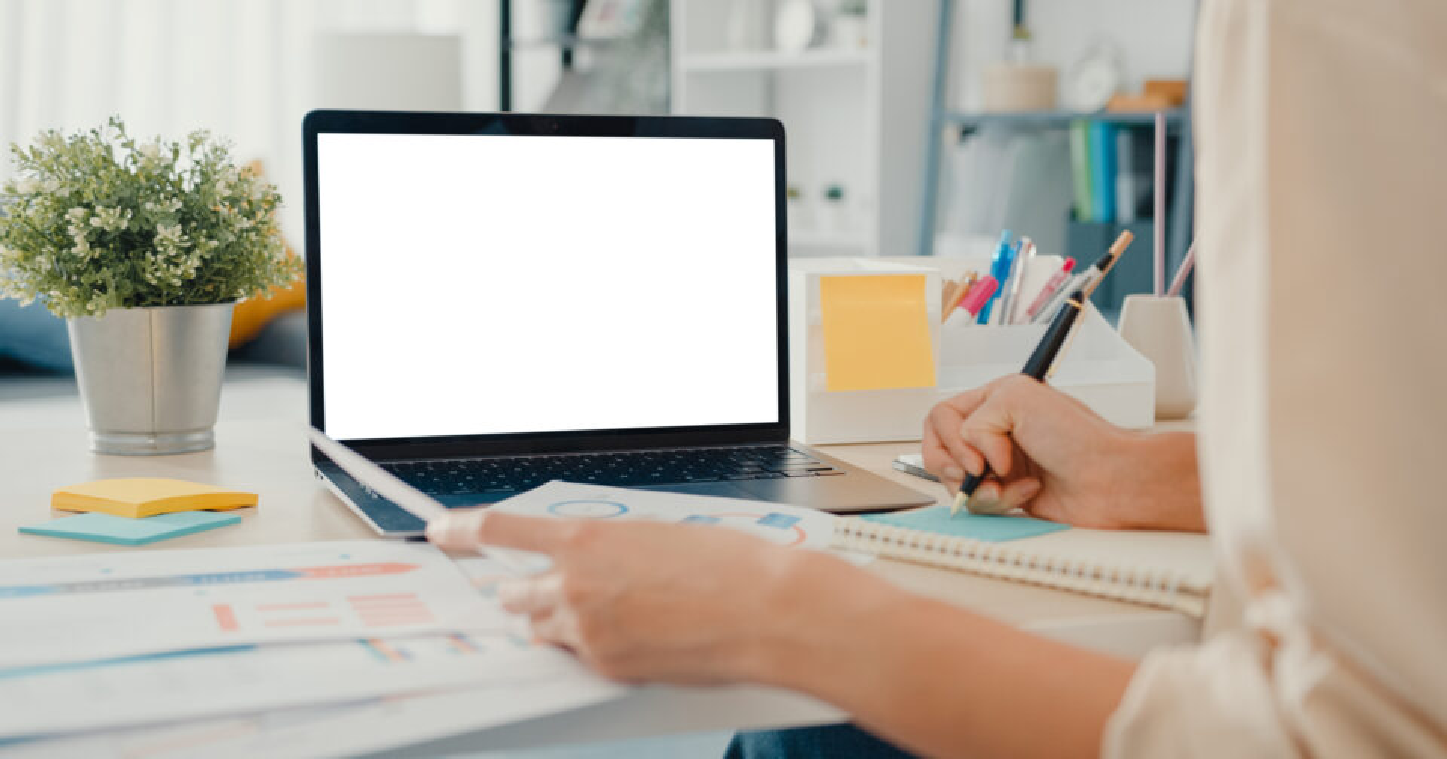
Q1. I'm trying to tell which is farther from the camera, the white box at (954, 363) or the paper with chart at (676, 509).
A1. white box

Q2. Give me the range from the camera to the laptop at (556, 310). Measure in feet. Leave out the unit.
A2. 4.1

Q3. Give me the depth of the spiral notebook at (1045, 554). Measure in feet. Leave out the unit.
A3. 3.2

Q4. The laptop keyboard at (609, 469) — depth in feet? Leave out the unit.
A4. 3.9

Q5. camera to the surface at (581, 298) distance pls
Measure in feet. Leave out the unit.
A5. 4.1

